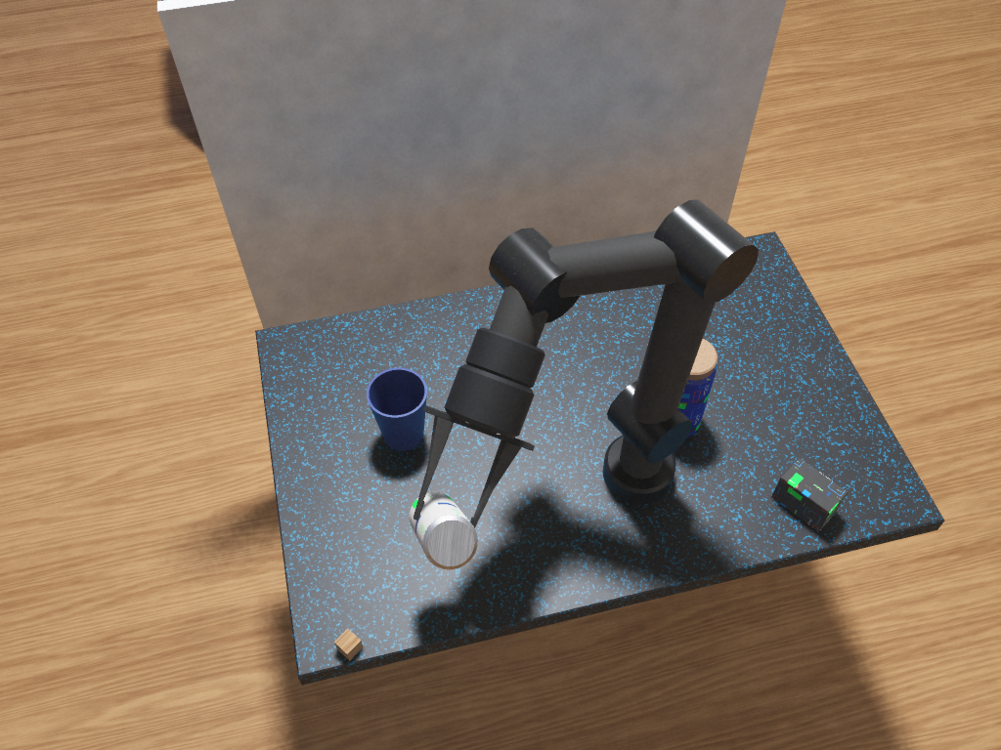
**Question:** Give me the depth of the block located at x=348, y=645.
**Answer:** about 1.06m

**Question:** What's the distance from my viewpoint to the box located at x=808, y=494?
**Answer:** about 1.13m

**Question:** Compute the depth of the spot at pixel x=90, y=181 in camera coordinates.
**Answer:** about 2.53m

**Question:** Find the distance between the can located at x=444, y=531 and the camera.
**Answer:** about 0.89m

